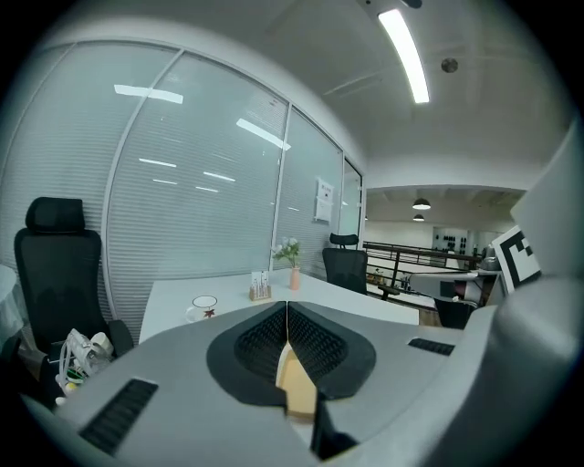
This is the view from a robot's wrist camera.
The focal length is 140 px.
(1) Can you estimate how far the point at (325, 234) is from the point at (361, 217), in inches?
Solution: Around 53.0 in.
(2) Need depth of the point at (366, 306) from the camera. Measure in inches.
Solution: Around 23.3 in.
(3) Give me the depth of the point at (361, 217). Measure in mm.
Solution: Around 2500 mm.
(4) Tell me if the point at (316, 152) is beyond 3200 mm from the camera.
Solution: No.
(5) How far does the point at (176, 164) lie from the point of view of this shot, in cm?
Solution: Around 59.4 cm.
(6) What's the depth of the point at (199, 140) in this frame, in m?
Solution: Around 0.652 m.
